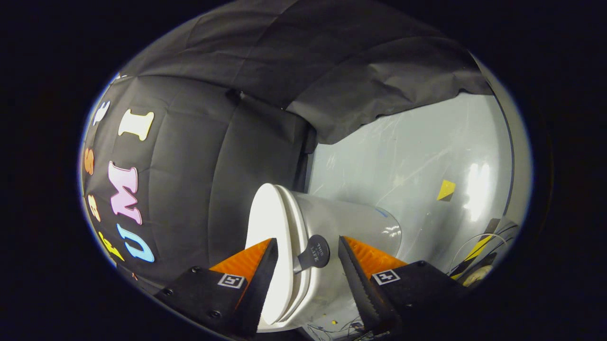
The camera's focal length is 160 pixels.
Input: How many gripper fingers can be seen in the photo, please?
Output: There are two gripper fingers in the photo.
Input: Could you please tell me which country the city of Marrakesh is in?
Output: Marrakesh is in Morocco.
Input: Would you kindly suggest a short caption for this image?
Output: Gripper reaching toward a white, lidded container
Input: Please tell me the depth of the spot at column 403, row 156 as seen from the camera. Use centimeters.
Output: approximately 40.8 centimeters
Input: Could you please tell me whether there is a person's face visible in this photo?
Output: No, there is no person's face visible in the photo.
